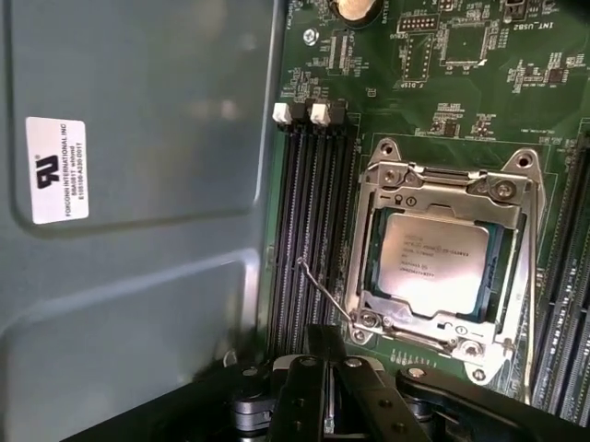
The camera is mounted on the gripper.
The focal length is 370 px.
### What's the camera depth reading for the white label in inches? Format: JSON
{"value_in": 4.1}

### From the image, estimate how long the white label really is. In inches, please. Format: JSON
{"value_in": 1.2}

